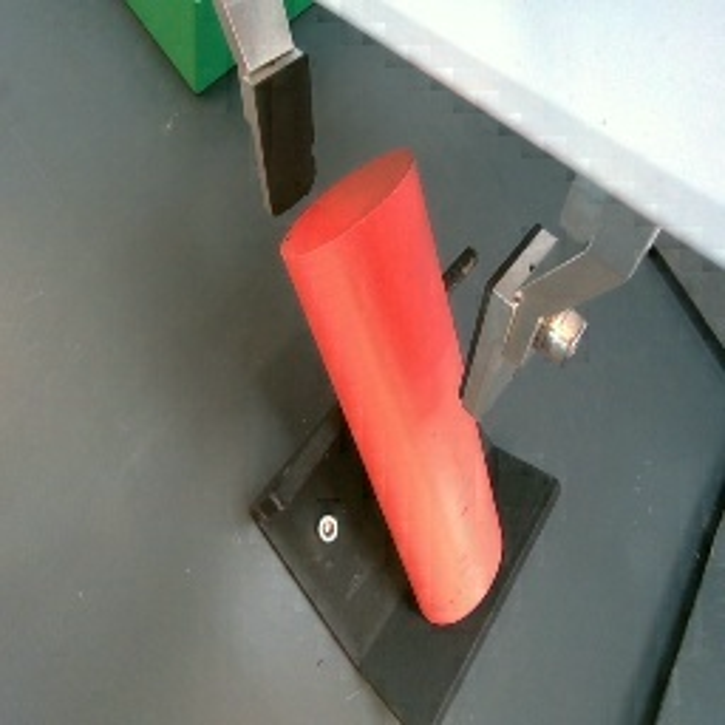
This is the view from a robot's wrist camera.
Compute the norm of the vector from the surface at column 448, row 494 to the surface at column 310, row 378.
About 9.4cm.

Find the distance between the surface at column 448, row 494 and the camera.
The camera is 17.8cm from the surface at column 448, row 494.

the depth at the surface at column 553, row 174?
33.6cm, roughly.

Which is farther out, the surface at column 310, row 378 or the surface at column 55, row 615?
the surface at column 310, row 378

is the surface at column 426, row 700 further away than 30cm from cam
No

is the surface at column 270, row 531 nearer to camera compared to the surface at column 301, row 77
No

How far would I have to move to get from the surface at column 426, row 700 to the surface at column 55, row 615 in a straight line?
Estimated: 15.9cm.

